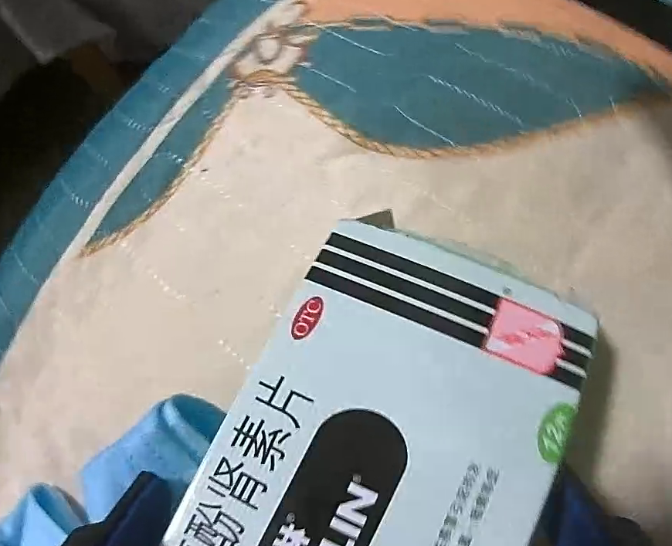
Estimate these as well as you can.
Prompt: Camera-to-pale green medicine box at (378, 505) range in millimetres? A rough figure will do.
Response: ~86 mm

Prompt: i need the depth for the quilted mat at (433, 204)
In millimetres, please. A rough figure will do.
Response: ~146 mm

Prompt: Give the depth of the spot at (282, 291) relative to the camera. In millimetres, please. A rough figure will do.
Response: ~153 mm

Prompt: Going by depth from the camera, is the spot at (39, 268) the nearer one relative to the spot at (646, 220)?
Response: No

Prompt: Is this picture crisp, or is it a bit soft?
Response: It's a bit soft and grainy, though the larger printed characters can still be read.

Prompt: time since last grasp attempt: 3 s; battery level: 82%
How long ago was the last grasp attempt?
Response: The last grasp attempt was 3 seconds ago.

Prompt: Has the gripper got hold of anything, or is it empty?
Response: It seems to be at a medicine box

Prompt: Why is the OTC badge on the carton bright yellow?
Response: The OTC badge is actually red, with white letters.

